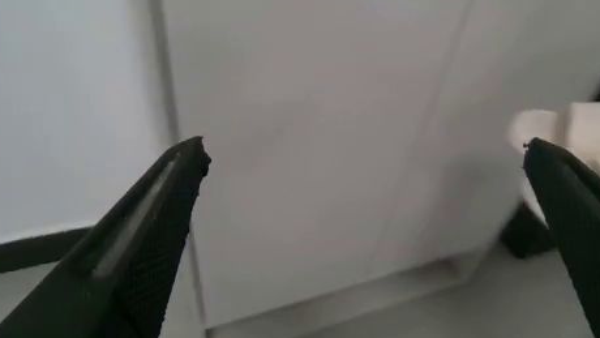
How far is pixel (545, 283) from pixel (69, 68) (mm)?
They're about 886 millimeters apart.
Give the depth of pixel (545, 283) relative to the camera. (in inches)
32.1 inches from the camera.
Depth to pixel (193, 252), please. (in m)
The camera is 0.366 meters from pixel (193, 252).
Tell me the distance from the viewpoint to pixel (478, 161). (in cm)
47.2 centimeters, roughly.
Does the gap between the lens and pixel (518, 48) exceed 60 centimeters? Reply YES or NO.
NO.
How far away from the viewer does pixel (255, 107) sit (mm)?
It's about 293 millimeters away.
